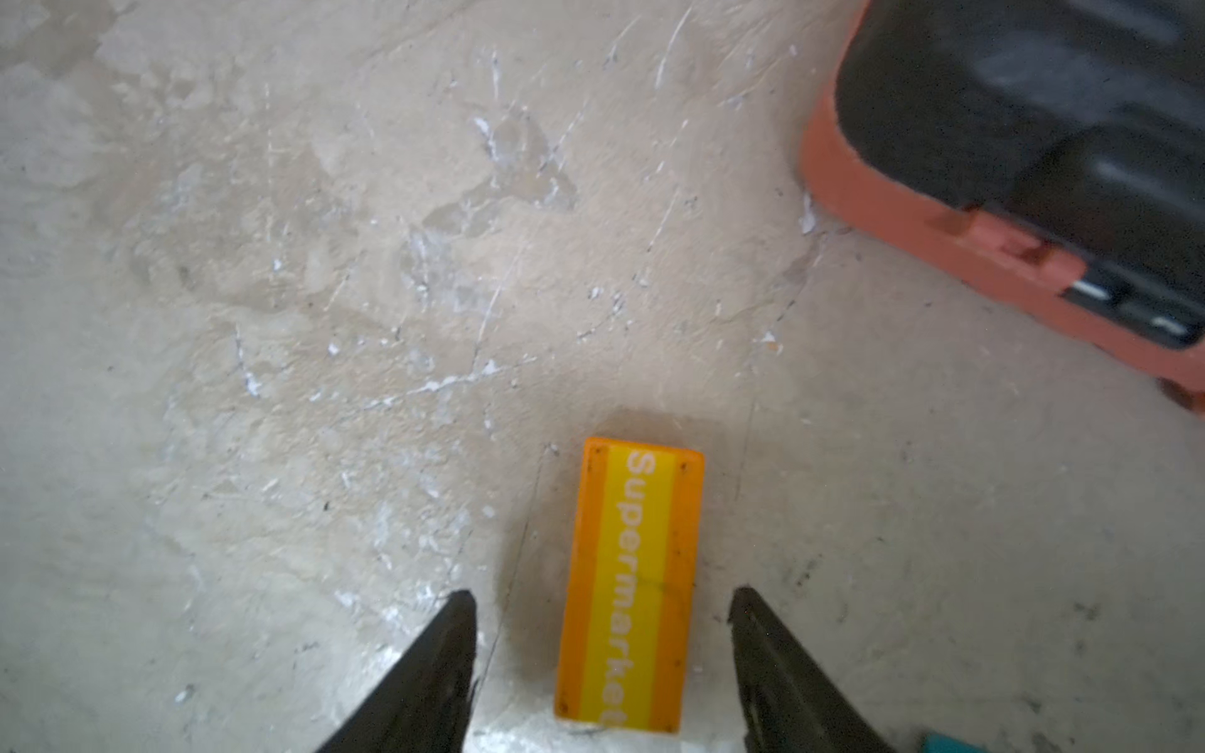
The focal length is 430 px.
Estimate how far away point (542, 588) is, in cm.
10.9
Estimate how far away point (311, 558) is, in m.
0.109
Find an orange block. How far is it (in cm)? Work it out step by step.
Pixel: (629, 580)
Edge pixels: (568, 579), (692, 591)
Span in the image = √((692 - 568)² + (591 - 579)²) = 125 px
Actual span ≈ 2.8 cm
Distance from the camera = focal length × actual span / span in the image = 430 × 2.8 / 125 = 9.6 cm
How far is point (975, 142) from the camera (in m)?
0.077
